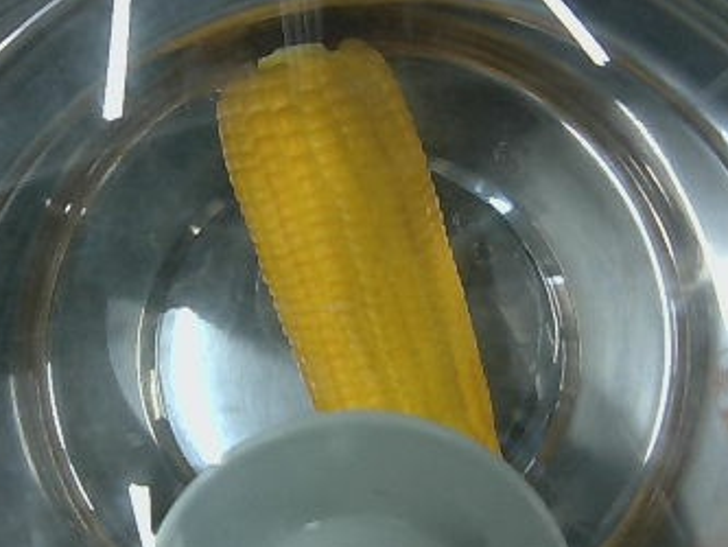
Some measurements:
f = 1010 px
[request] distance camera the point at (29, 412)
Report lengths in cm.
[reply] That's 26.1 centimeters.
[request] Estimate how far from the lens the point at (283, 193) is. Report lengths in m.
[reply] Roughly 0.255 meters from the viewpoint.
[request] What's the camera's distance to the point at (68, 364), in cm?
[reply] 27.7 centimeters, roughly.
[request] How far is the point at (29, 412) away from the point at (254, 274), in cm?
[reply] I get 8.3 centimeters.
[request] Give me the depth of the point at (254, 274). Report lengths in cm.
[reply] 31.3 centimeters, roughly.
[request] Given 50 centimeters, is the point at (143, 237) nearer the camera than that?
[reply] yes
